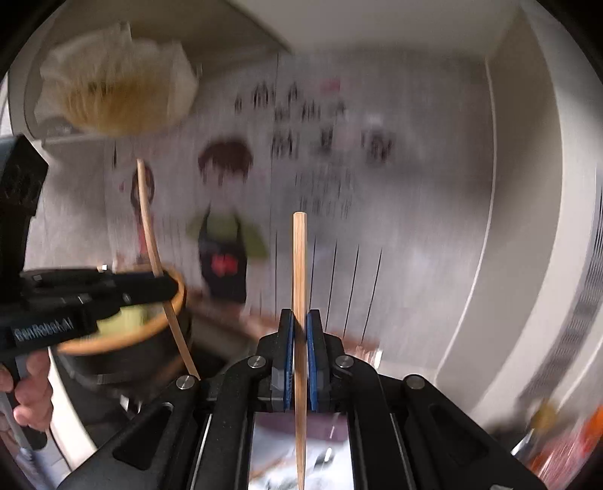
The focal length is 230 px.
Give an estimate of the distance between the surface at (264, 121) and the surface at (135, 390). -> approx. 53.9 cm
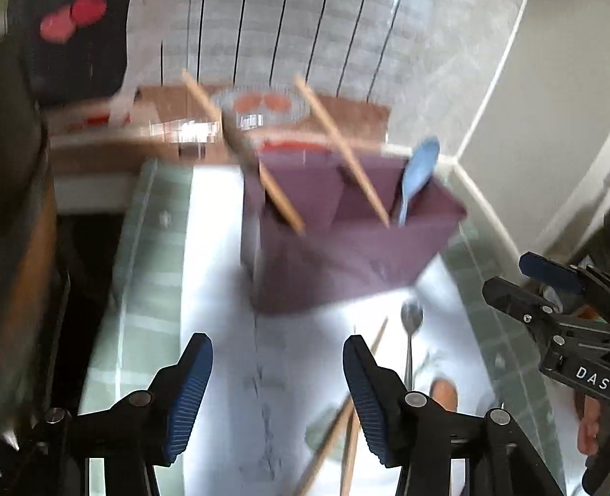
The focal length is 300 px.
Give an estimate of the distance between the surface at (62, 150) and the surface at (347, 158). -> approx. 35.0 cm
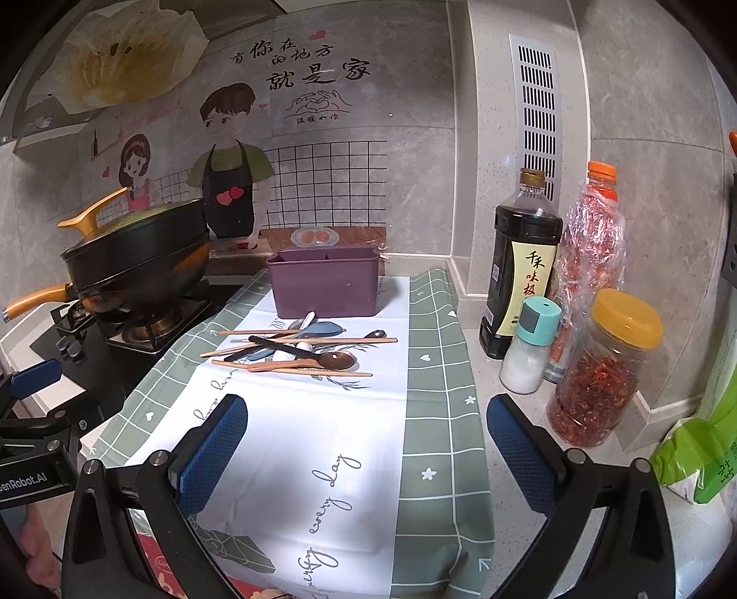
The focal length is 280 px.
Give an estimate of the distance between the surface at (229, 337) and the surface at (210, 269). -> approx. 37.8 cm
